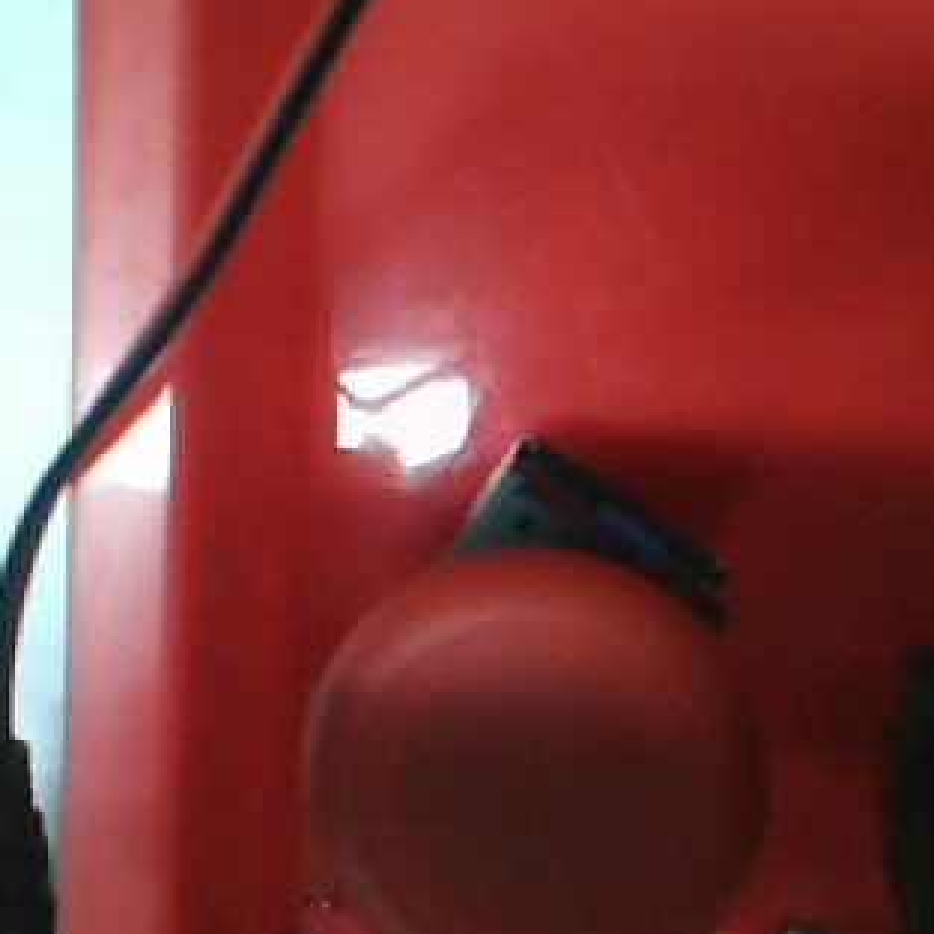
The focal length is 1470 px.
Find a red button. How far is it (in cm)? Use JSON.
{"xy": [535, 810], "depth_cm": 11.8}
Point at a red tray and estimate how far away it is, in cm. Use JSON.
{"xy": [932, 138], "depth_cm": 18.8}
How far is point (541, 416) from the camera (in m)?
0.19
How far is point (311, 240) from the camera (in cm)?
18.7
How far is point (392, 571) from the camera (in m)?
0.19
